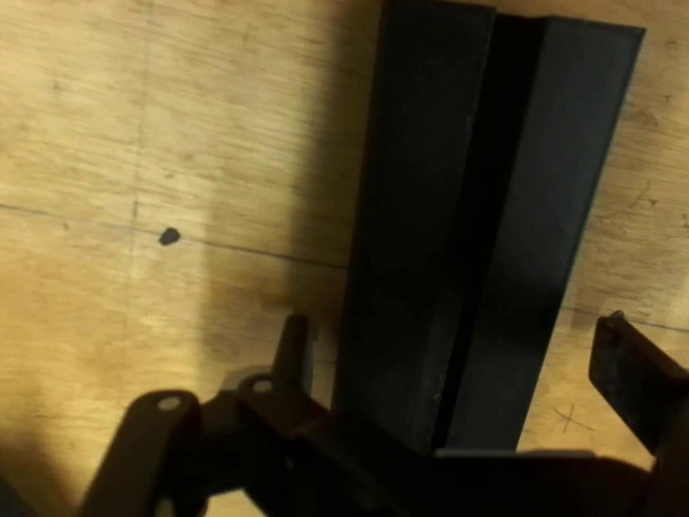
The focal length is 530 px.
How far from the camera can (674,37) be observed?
0.454 feet

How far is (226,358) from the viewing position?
17.0 cm

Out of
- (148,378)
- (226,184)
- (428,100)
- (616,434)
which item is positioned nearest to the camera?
(428,100)

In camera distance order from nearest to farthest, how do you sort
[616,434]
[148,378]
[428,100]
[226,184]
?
1. [428,100]
2. [226,184]
3. [148,378]
4. [616,434]

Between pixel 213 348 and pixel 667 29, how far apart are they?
0.158 meters

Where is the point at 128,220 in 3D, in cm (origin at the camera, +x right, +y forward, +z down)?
(-6.0, 14.9, -1.1)

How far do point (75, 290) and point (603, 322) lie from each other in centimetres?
15.5

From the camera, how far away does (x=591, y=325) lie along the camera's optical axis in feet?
0.572

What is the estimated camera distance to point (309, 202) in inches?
5.93

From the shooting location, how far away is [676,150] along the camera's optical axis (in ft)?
0.496

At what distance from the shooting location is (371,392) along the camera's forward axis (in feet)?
0.507

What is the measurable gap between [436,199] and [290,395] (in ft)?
0.189

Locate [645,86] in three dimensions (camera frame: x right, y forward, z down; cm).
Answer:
(8.2, 14.3, -4.7)

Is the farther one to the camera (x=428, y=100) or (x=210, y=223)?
(x=210, y=223)

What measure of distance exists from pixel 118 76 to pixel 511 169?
0.100 metres

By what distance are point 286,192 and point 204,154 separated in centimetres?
2.4

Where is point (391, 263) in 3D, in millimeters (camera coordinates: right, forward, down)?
(12, 136, 1)

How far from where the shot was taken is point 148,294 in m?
0.159

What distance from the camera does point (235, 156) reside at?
0.143m

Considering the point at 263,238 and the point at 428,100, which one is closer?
the point at 428,100

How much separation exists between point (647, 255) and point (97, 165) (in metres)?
0.165

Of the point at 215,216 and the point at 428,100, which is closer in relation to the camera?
the point at 428,100

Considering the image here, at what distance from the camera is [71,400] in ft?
0.565
